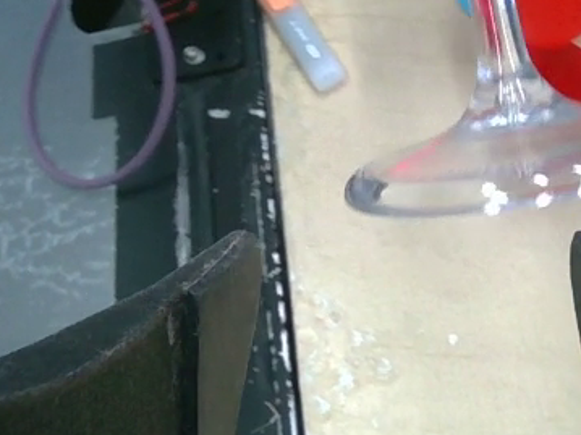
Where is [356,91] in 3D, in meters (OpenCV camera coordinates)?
(0.048, -0.091, 0.501)

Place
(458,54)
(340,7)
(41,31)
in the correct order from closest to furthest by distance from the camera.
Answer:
(458,54) → (340,7) → (41,31)

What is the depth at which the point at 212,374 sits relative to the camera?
12.0cm

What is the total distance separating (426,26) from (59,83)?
0.281 metres

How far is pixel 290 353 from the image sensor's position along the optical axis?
45.2cm

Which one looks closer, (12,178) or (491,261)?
(491,261)

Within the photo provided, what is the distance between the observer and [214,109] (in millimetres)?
524

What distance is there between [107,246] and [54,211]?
52mm

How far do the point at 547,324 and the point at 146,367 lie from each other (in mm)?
363

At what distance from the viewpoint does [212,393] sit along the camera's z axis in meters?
0.121

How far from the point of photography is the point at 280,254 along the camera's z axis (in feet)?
1.558

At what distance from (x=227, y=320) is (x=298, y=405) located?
327 millimetres

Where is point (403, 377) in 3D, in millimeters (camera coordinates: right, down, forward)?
(69, 97, 426)

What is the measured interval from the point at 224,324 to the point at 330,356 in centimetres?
32.7

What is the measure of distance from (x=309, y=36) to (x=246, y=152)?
0.097 m

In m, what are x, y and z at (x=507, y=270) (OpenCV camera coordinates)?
(0.136, 0.034, 0.428)

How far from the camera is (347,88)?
1.653ft

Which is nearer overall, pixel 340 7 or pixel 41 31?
pixel 340 7

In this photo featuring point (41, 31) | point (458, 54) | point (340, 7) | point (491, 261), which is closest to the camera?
point (491, 261)

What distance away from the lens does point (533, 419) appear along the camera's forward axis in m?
0.396

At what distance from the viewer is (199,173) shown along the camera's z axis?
50.7cm

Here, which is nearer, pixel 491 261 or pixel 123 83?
pixel 491 261

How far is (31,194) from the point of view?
1.765ft
